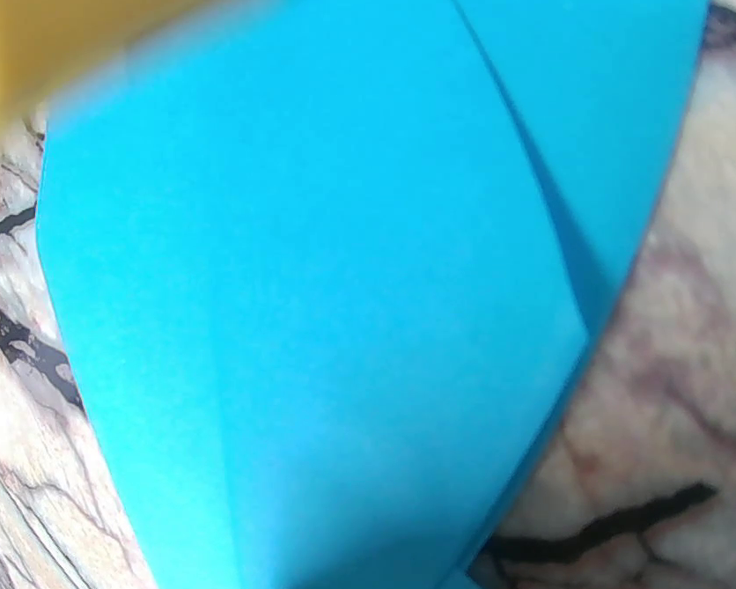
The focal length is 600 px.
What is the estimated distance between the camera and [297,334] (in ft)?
0.236

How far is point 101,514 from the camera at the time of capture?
4.47 inches

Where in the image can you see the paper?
[320,244]

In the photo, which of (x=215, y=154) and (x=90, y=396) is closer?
(x=215, y=154)

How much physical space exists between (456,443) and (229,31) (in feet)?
0.185

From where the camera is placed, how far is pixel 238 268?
7.5 centimetres

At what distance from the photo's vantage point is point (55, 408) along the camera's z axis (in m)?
0.116

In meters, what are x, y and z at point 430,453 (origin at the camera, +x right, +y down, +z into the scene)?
(0.007, 0.018, 0.065)

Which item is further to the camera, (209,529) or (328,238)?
(209,529)

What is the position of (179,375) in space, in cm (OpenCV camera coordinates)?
(-2.9, 1.2, 8.7)

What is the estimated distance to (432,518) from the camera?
6.6 cm

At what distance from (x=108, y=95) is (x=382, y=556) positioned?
80 mm

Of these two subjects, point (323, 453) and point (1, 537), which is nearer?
point (323, 453)

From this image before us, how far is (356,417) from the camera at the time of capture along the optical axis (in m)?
0.069

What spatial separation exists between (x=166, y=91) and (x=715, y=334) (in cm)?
7.4

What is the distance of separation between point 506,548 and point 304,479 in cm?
2.8

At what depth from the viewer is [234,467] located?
83 millimetres

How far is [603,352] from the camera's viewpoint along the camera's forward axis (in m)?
0.054
